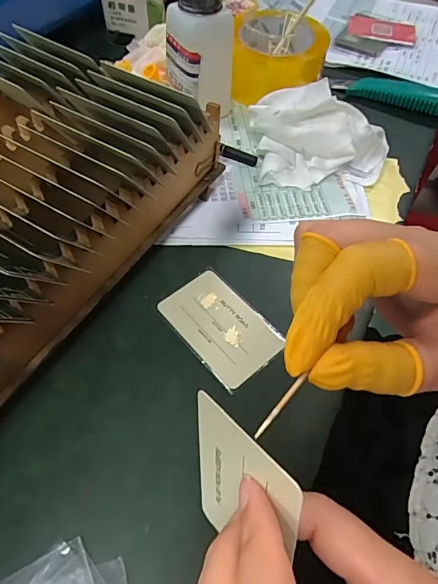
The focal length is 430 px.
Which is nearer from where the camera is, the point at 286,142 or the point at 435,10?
the point at 286,142

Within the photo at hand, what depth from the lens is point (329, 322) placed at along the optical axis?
0.159 m

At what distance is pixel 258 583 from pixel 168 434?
150 millimetres

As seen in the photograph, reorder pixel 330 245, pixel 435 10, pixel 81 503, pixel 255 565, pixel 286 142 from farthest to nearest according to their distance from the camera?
pixel 435 10, pixel 286 142, pixel 81 503, pixel 330 245, pixel 255 565

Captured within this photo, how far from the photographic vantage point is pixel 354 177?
0.403 meters

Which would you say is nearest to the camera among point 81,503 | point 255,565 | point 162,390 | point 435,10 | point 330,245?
point 255,565

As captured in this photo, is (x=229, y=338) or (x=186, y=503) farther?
(x=229, y=338)

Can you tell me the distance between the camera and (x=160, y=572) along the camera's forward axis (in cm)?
23.1

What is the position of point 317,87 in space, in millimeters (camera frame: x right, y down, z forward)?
(86, -179, 369)

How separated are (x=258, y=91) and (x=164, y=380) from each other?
1.112 feet

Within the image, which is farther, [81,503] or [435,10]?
[435,10]

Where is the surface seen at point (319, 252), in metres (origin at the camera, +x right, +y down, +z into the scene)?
(0.040, -0.016, 0.173)

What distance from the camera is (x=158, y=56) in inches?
17.97

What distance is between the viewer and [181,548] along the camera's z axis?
237mm

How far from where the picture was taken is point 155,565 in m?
0.232

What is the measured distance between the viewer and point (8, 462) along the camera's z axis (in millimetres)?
256

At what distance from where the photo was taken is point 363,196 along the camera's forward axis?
392 millimetres

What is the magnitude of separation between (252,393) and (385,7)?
1.942ft

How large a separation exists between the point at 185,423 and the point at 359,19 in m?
0.549

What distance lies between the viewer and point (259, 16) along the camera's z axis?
1.441 ft

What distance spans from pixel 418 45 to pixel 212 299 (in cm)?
46.0

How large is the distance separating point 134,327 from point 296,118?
236mm

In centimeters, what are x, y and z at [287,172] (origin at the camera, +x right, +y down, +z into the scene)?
(6.3, -11.1, 39.6)
